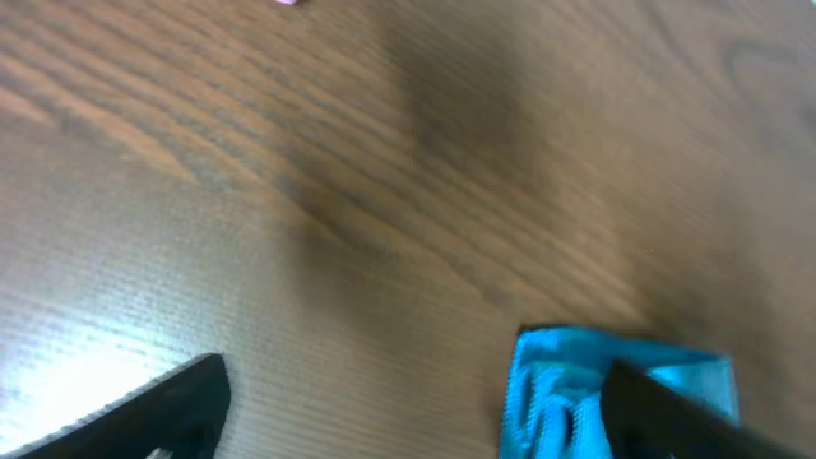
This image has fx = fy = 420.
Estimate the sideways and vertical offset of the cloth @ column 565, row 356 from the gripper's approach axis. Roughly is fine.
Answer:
It's 9 centimetres to the right and 10 centimetres down in the gripper's frame.
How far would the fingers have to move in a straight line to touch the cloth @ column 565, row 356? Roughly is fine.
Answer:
The gap is 18 centimetres.
